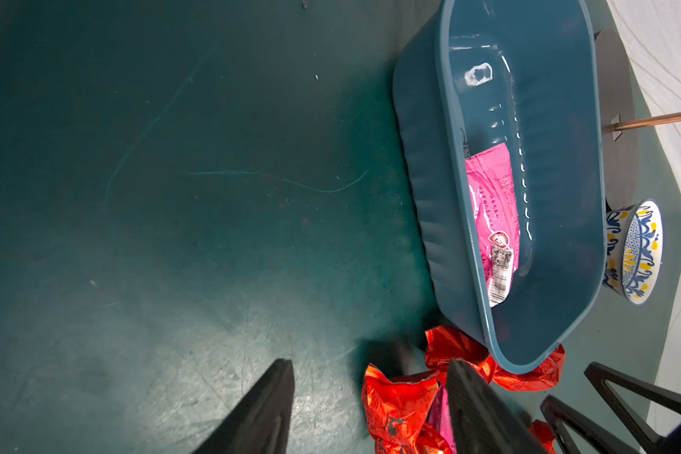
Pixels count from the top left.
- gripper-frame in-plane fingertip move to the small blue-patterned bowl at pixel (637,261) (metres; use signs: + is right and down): [0.353, 0.105]
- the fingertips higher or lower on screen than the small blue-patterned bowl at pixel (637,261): lower
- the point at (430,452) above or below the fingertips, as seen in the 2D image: below
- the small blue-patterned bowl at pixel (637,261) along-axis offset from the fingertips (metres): 0.230
